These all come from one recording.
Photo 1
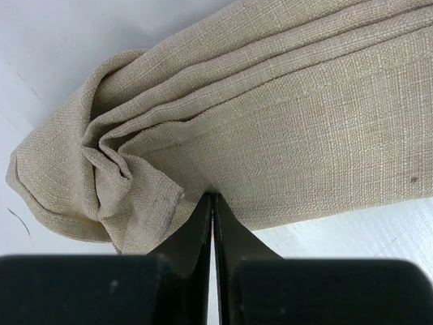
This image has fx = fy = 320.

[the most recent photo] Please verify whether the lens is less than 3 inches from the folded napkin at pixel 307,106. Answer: nope
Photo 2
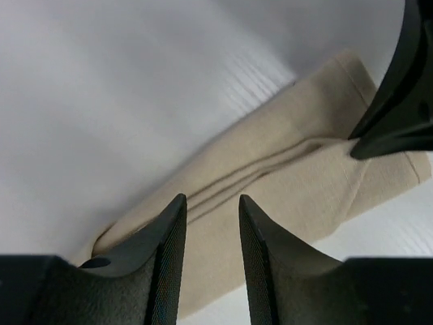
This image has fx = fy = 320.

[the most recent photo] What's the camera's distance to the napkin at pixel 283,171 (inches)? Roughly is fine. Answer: 8
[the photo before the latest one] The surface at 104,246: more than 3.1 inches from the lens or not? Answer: yep
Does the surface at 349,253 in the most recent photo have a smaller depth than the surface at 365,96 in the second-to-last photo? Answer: nope
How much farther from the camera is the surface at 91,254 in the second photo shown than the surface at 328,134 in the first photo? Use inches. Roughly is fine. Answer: 4
